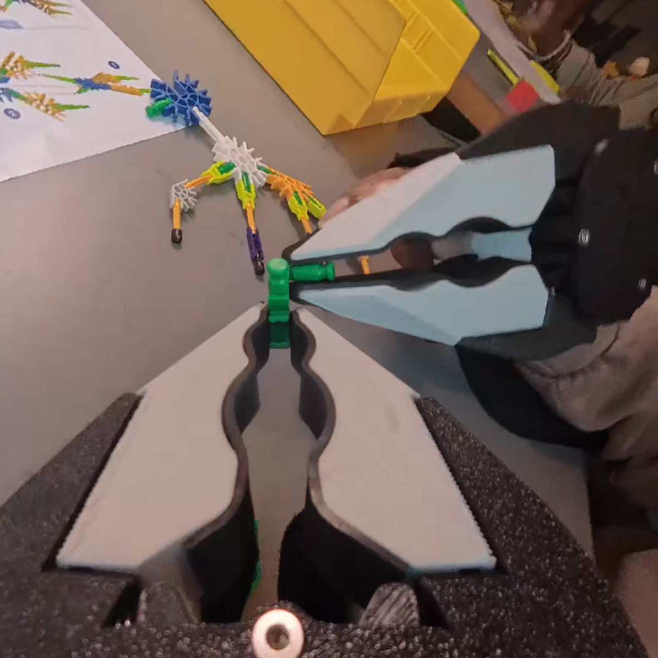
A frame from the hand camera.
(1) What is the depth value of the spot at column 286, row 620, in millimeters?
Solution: 51 millimeters
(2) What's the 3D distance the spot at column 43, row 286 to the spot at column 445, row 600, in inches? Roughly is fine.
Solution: 7 inches
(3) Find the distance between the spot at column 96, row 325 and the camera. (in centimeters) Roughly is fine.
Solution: 17 centimeters
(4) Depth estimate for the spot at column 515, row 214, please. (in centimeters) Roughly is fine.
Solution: 17 centimeters
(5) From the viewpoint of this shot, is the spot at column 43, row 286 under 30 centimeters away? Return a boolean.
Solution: true
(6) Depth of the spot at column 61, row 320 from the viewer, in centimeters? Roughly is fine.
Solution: 17 centimeters
